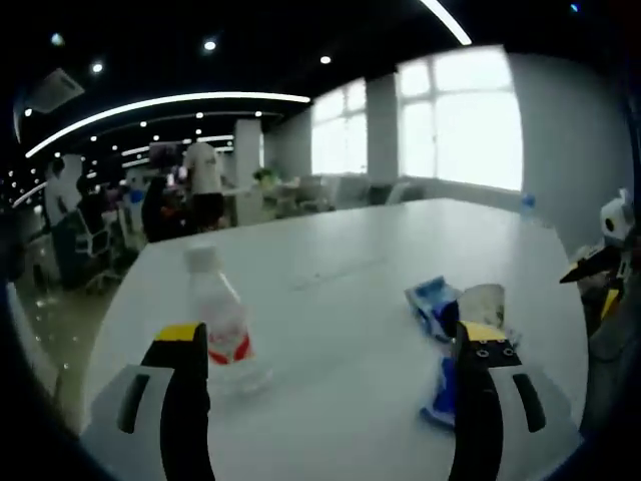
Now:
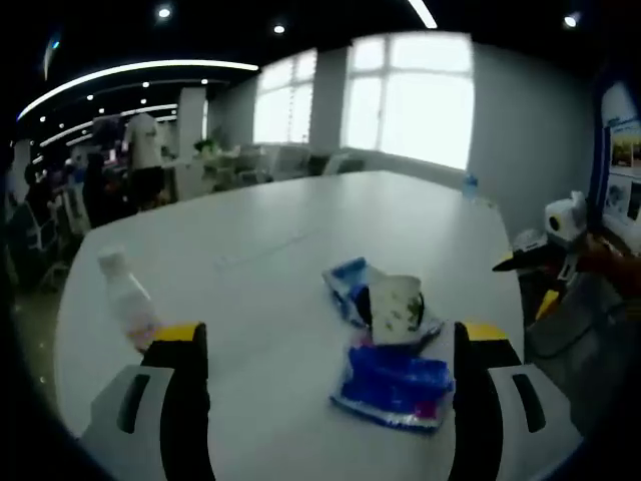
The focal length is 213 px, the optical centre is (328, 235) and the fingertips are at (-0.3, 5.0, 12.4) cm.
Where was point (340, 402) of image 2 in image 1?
[430, 413]
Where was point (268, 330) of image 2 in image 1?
[352, 346]
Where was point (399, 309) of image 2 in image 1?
[490, 316]
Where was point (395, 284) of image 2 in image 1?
[484, 291]
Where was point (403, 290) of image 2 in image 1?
[492, 297]
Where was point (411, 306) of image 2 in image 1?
[499, 313]
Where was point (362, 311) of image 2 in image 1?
[446, 326]
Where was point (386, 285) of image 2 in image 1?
[476, 293]
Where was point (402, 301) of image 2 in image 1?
[491, 308]
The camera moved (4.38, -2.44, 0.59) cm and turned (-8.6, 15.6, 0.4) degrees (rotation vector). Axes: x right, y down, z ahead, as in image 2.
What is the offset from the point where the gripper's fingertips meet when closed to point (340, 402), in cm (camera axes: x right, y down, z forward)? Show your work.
In image 1: (430, 413)
Lens distortion: too large to triangulate
Depth by eye ≈ 17.0 cm
Right of the camera ≈ 1.2 cm
Down from the camera ≈ 17.2 cm
Offset = (right, down, depth) − fingertips = (1.2, 17.2, 17.0) − (-0.3, 5.0, 12.4) = (1.5, 12.2, 4.6) cm
Between the fingers? no
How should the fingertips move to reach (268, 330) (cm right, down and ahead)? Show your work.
In image 1: (352, 346)
Lens distortion: too large to triangulate
Depth by eye ≈ 27.4 cm
Right of the camera ≈ -8.5 cm
Down from the camera ≈ 13.5 cm
Offset = (right, down, depth) − fingertips = (-8.5, 13.5, 27.4) − (-0.3, 5.0, 12.4) = (-8.2, 8.5, 15.0) cm
Between the fingers? no
